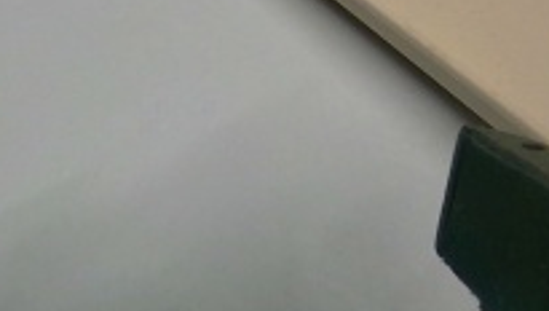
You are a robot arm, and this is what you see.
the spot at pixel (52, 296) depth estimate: 12.4cm.
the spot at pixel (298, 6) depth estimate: 19.0cm.
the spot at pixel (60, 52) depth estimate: 17.0cm.
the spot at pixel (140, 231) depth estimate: 13.7cm.
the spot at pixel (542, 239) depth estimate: 8.5cm.
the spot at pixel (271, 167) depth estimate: 15.2cm.
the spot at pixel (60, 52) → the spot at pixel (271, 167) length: 7.5cm.
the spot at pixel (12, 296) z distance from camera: 12.3cm.
